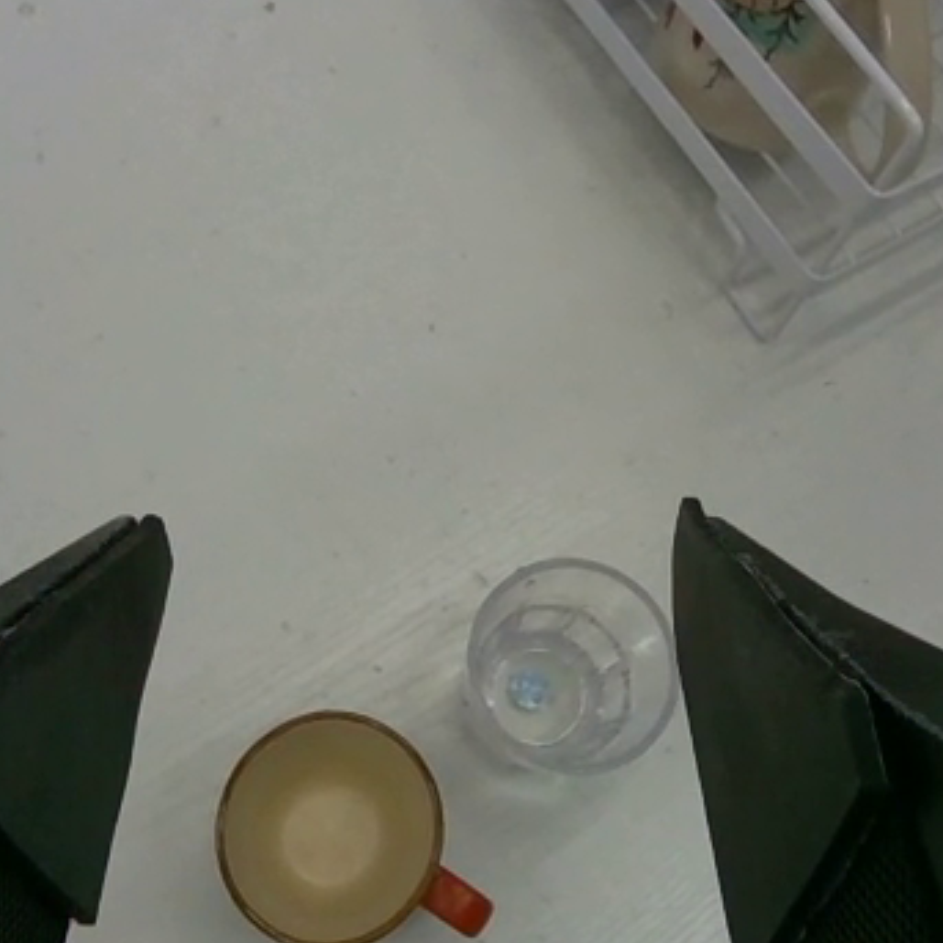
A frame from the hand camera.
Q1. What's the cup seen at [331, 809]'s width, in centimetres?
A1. 6.3 cm

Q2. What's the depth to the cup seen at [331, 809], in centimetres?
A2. 30.9 cm

